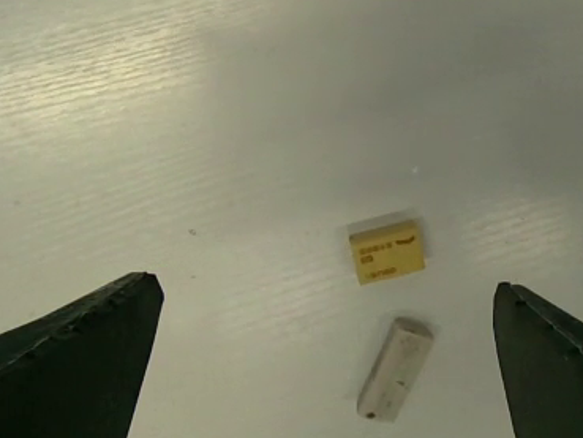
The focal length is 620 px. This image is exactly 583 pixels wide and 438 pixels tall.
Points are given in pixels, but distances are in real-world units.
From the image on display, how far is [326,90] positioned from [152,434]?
0.199 metres

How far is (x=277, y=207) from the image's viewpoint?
291 mm

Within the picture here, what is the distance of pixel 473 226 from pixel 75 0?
0.202 m

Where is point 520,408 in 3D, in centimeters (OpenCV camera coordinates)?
(4.6, 3.8, 12.0)

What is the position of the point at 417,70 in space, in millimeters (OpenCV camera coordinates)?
(56, -66, 271)

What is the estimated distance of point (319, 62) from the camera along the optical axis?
0.270 meters

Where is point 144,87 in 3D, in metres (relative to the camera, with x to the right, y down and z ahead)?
(-0.062, -0.056, 0.273)

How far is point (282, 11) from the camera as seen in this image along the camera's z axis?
0.862ft

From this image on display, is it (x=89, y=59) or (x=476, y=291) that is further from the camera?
(x=476, y=291)

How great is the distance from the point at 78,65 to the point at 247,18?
0.242 ft

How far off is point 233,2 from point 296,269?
0.407 ft

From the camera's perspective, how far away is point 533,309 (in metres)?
0.116

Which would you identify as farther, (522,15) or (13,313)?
(13,313)

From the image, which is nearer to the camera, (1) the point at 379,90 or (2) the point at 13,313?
(1) the point at 379,90

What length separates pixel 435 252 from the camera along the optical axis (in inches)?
11.80

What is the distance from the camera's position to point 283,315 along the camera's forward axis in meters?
0.309

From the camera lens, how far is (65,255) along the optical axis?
297mm

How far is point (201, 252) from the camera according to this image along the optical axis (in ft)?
0.977

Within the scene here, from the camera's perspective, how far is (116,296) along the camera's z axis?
0.131 meters

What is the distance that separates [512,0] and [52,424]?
9.60 inches

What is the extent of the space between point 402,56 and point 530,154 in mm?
77
